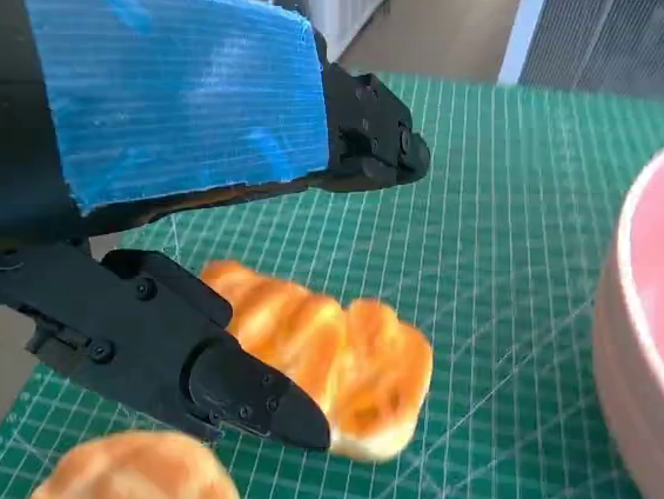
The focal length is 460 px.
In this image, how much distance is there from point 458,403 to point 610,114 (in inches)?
10.69

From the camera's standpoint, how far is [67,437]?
205 mm

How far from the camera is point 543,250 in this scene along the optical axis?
0.885 ft

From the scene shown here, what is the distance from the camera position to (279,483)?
0.635 feet

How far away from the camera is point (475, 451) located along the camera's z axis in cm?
20.1

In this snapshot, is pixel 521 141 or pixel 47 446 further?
pixel 521 141

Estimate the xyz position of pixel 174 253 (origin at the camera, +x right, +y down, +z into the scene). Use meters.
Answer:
(-0.092, 0.002, 0.270)

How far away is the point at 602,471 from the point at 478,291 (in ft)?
0.32

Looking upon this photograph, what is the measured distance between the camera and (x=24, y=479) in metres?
0.20

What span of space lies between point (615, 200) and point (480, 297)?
12.5cm

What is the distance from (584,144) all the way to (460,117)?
9.1cm

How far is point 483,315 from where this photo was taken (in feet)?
0.80

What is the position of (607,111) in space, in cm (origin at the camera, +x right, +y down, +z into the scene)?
(21.4, -10.8, 35.5)

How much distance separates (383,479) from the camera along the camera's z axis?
0.637 feet

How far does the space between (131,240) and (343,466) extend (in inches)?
7.01

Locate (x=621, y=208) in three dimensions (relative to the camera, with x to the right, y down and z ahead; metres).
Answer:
(0.184, -0.026, 0.291)

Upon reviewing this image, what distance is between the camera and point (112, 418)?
21.1 centimetres

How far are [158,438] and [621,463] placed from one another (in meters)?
0.19

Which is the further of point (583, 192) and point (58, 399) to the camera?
point (583, 192)

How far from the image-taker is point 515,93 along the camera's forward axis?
14.59 inches
